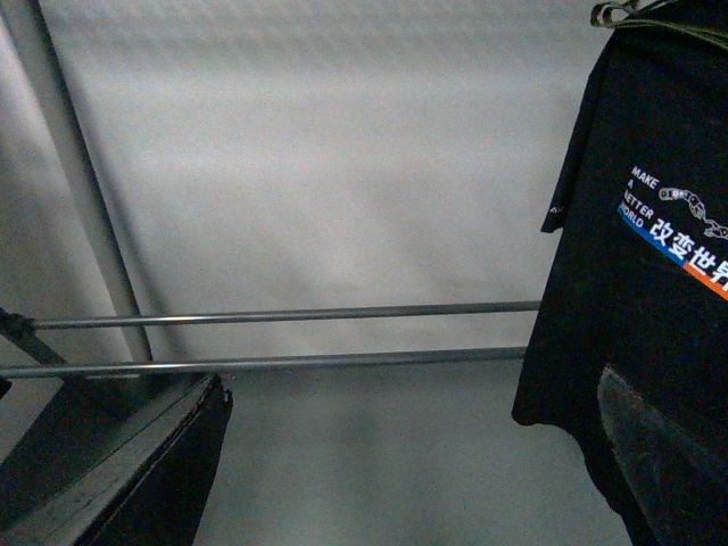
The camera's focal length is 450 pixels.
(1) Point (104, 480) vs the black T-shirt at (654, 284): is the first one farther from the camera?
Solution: Nope.
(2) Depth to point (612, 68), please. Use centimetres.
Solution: 61.1 centimetres.
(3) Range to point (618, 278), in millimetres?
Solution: 681 millimetres.
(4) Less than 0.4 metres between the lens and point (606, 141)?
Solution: Nope.
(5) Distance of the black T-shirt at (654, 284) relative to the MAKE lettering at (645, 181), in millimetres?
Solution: 142 millimetres.
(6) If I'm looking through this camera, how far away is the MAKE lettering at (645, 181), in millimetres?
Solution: 600 millimetres.
